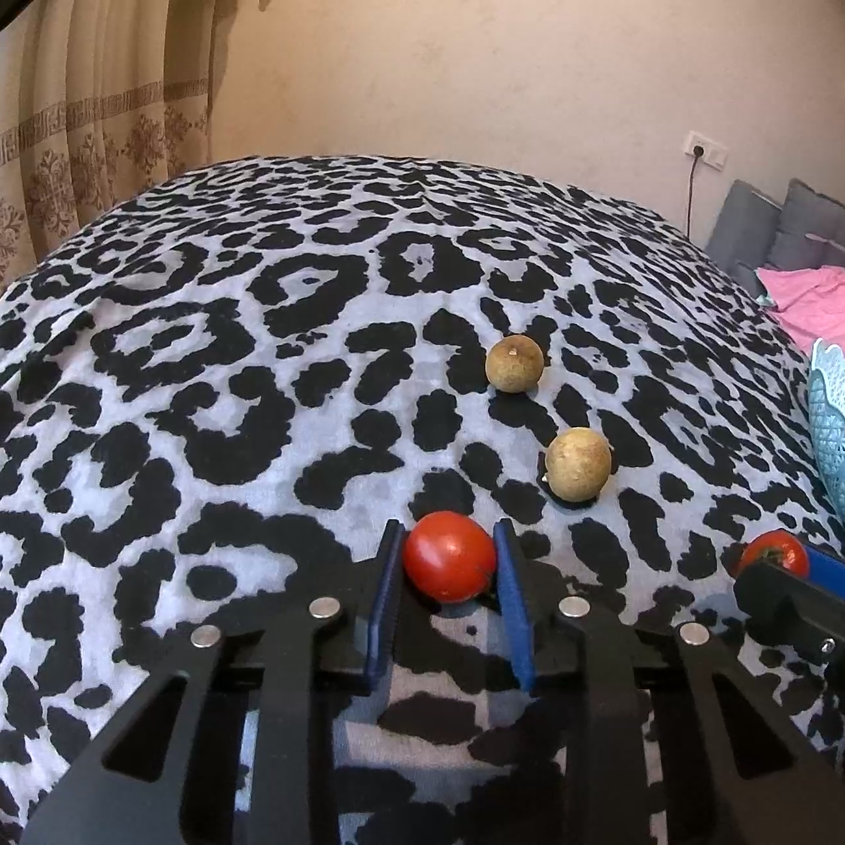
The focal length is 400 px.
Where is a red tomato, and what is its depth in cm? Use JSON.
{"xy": [447, 552], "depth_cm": 10.8}
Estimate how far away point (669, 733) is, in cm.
5.1
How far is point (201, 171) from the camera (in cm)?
33.0
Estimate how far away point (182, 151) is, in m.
0.734
